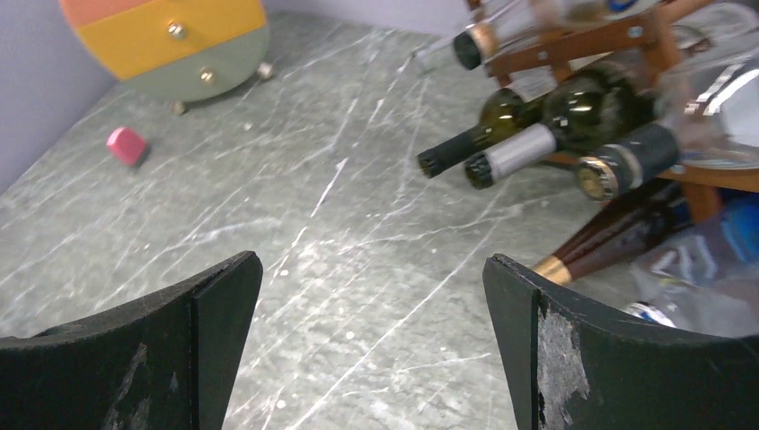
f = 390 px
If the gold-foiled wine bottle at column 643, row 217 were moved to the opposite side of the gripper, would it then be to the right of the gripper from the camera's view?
no
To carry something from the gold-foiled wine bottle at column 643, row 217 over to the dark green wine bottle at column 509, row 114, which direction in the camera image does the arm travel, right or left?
left
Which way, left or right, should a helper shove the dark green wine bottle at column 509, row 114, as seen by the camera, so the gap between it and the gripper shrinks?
left
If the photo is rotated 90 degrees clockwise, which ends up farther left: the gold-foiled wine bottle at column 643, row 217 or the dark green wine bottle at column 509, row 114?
the gold-foiled wine bottle
